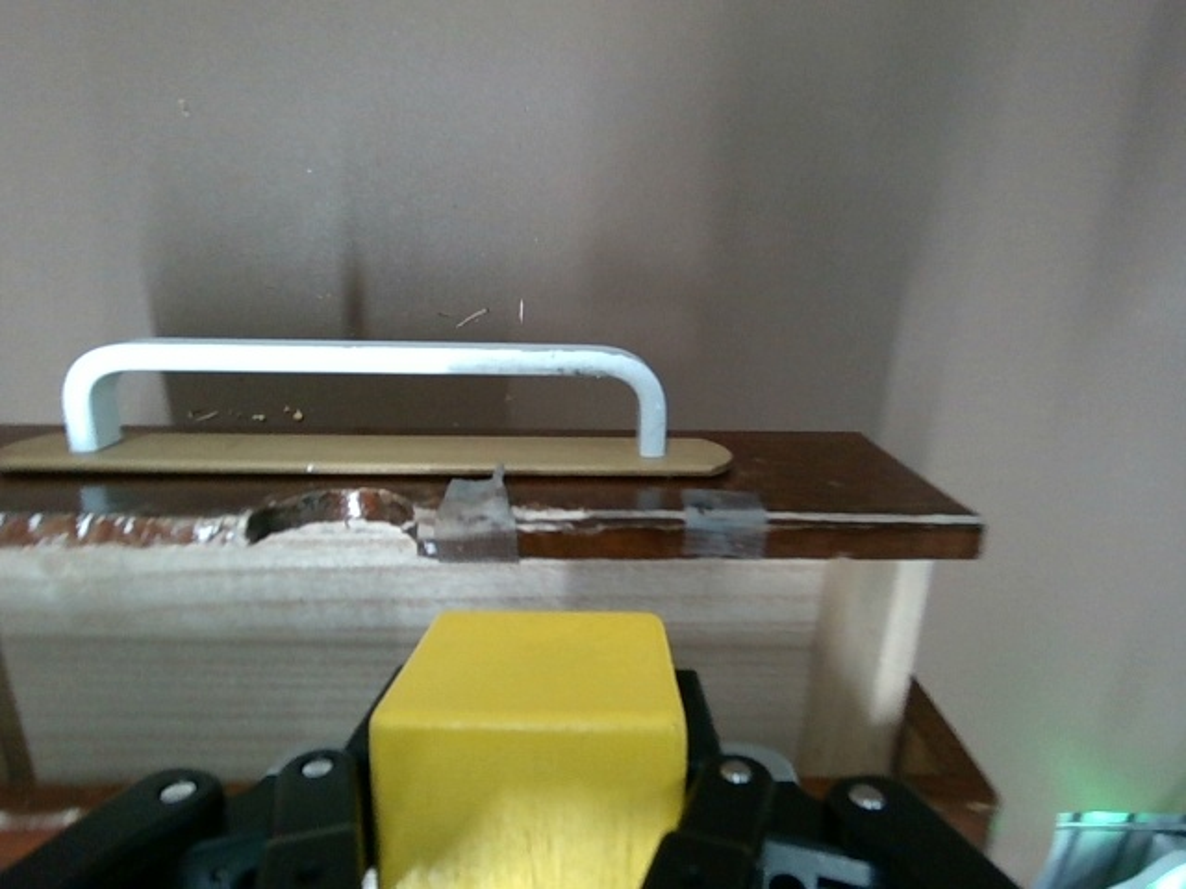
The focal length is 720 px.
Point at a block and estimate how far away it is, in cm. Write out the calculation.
Location: (529, 736)
Opposite edges: (371, 750), (684, 750)
Apparent span = 684 - 371 = 313 px
Actual span ~ 5.1 cm
Depth = focal length * actual span / apparent span = 720 * 5.1 / 313 = 11.7 cm
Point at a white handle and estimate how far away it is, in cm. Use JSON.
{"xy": [93, 378], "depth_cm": 19.4}
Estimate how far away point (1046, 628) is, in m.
0.423
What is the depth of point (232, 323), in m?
0.342
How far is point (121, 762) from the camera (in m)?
0.271
